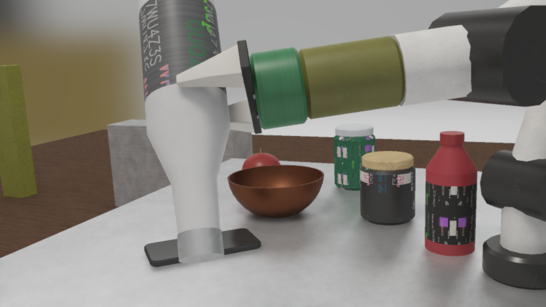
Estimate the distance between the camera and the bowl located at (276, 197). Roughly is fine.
Roughly 82 cm.
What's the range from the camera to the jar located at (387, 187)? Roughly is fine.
Roughly 80 cm.
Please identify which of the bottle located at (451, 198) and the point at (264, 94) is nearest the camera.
The point at (264, 94).
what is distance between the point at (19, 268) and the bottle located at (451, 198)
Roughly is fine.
Roughly 56 cm.
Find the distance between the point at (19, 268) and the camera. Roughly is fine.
Roughly 71 cm.
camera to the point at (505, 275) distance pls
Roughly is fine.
Roughly 60 cm.
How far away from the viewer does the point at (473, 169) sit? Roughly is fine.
Roughly 68 cm.
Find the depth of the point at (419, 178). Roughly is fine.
Roughly 108 cm.
